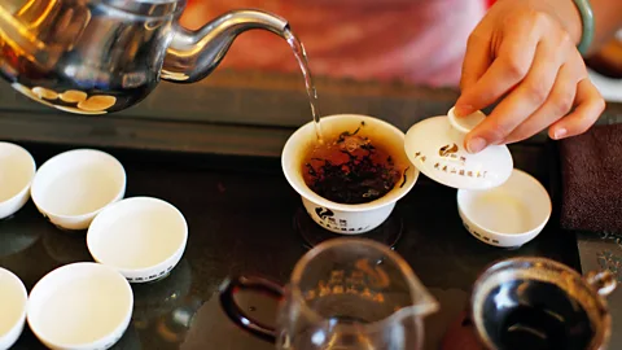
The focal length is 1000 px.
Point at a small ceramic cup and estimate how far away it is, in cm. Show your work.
Position in the image: (344, 210)
Edge pixels: (290, 136), (394, 206)
Size in pixels = √((394 − 290)² + (206 − 136)²) = 125 px
Actual size ≈ 9.5 cm
Distance = focal length × actual size / size in pixels = 1000 × 9.5 / 125 = 76.0 cm
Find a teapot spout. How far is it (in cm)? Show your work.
Position in the image: (213, 43)
Edge pixels: (162, 69), (274, 14)
Size in pixels = √((274 − 162)² + (69 − 14)²) = 125 px
Actual size ≈ 8.8 cm
Distance = focal length × actual size / size in pixels = 1000 × 8.8 / 125 = 70.4 cm
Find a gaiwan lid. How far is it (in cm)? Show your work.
Position in the image: (452, 154)
Edge pixels: (407, 132), (508, 175)
Size in pixels = √((508 − 407)² + (175 − 132)²) = 110 px
Actual size ≈ 8.0 cm
Distance = focal length × actual size / size in pixels = 1000 × 8.0 / 110 = 72.7 cm
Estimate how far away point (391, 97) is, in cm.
85.8
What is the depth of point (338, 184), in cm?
77.3
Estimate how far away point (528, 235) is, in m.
0.758
